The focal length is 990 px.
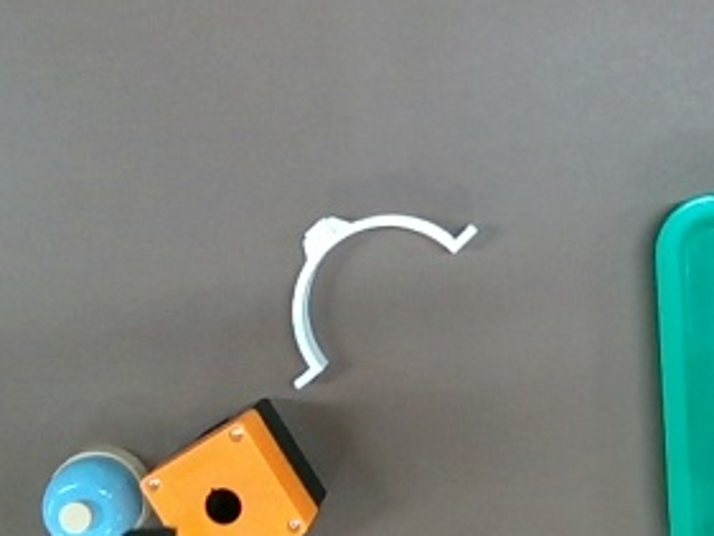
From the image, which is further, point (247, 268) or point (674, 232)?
point (247, 268)

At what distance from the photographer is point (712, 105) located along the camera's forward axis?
1.971 feet

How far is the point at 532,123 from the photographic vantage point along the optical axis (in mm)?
622

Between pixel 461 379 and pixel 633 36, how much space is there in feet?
0.819

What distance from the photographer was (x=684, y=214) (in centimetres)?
58.7

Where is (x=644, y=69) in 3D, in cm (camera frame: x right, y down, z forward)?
(18.4, -12.7, 60.6)

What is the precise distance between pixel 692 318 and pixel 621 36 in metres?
0.189

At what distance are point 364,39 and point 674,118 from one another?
0.207 metres

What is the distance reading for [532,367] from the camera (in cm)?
64.0

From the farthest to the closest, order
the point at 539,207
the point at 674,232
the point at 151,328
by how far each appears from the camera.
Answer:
the point at 151,328 → the point at 539,207 → the point at 674,232

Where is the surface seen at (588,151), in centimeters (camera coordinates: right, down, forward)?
(14.9, -7.5, 61.8)

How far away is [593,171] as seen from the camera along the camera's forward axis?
0.619 meters

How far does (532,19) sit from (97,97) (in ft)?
0.940

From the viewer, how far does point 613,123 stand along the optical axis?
2.012 ft

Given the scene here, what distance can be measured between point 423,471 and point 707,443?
18.7cm

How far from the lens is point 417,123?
0.635 metres

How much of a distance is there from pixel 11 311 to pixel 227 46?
0.224m

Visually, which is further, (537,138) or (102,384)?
(102,384)

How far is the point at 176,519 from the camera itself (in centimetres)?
62.5

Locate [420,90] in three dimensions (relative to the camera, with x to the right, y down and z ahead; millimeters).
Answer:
(41, -115, 633)

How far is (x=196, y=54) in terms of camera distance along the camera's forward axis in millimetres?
655

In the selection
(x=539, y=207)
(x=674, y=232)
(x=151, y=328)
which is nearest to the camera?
(x=674, y=232)

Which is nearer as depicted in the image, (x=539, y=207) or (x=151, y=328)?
(x=539, y=207)
